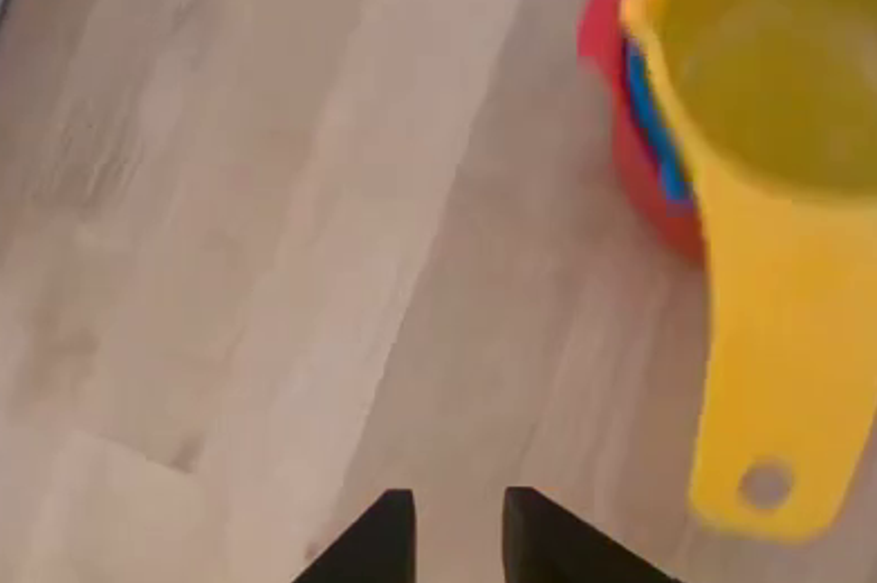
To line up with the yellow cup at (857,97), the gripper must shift right.
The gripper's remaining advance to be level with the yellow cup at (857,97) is eight centimetres.
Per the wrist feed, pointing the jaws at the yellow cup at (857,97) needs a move up.
